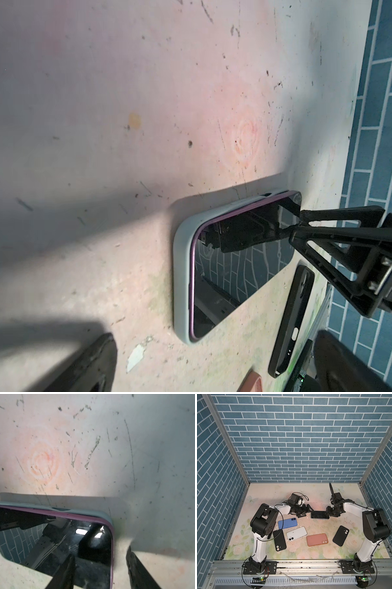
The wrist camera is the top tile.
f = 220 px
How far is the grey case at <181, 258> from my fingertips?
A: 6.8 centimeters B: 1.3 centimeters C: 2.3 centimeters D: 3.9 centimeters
D
